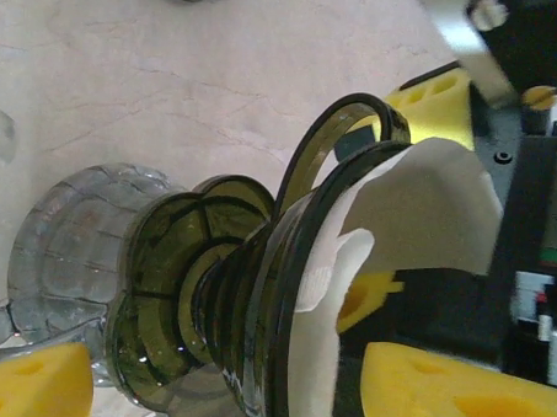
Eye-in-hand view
1. Would the white paper coffee filter at (413, 214) need to move right to be level horizontally with the gripper, the gripper staying put?
No.
2. The dark olive translucent plastic dripper at (205, 309) is the destination. Which way should the white paper coffee filter at (413, 214) be pushed: left or right?
Left.
3. To head to the dark olive translucent plastic dripper at (205, 309), should the white paper coffee filter at (413, 214) move down or up in the image?
Down.
